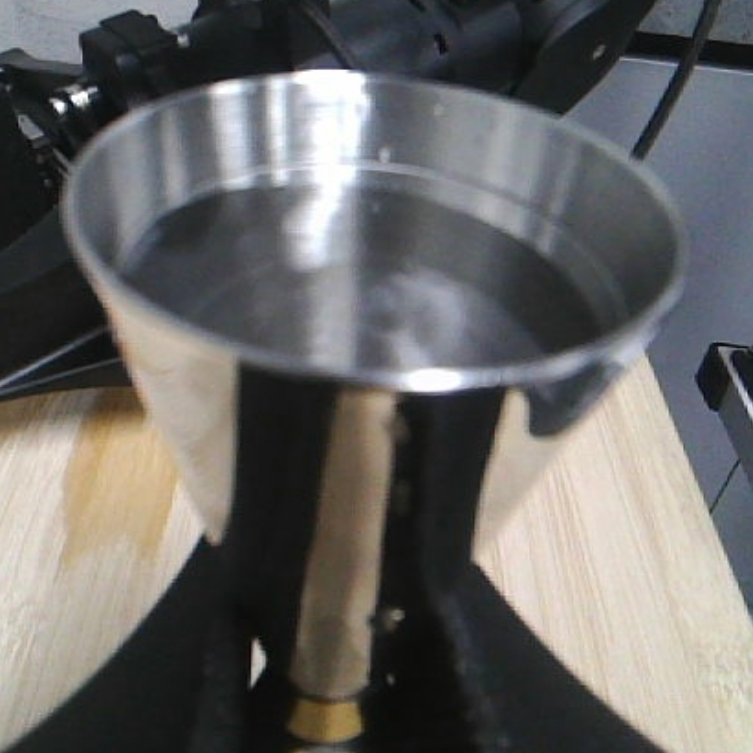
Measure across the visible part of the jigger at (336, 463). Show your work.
True size ≈ 7.1 cm
Endpoints: (336, 72), (336, 750)
Apparent size = 750 - 72 = 678 px
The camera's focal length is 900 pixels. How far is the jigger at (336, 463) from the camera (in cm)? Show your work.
Depth = focal length · true size / apparent size = 900 · 7.1 / 678 = 9.4 cm
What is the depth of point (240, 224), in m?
0.097
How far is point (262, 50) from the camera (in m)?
0.238
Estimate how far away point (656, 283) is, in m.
0.082
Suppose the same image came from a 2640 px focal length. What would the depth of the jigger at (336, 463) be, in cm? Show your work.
Depth = focal length · true size / apparent size = 2640 · 7.1 / 678 = 27.6 cm
